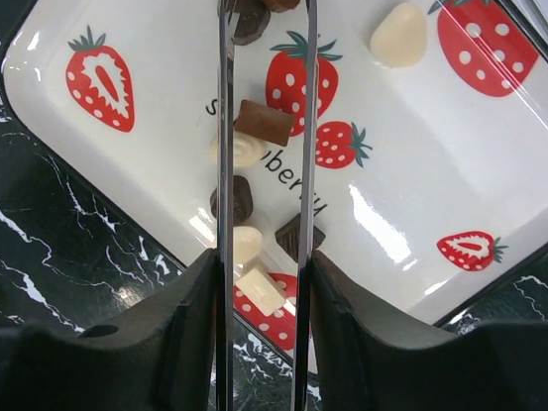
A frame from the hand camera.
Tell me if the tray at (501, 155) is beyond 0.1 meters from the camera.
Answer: Yes.
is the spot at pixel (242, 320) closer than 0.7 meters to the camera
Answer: Yes.
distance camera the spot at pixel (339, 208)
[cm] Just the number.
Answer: 27.5
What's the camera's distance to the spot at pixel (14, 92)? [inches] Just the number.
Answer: 10.1
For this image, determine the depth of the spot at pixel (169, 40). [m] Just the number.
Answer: 0.250
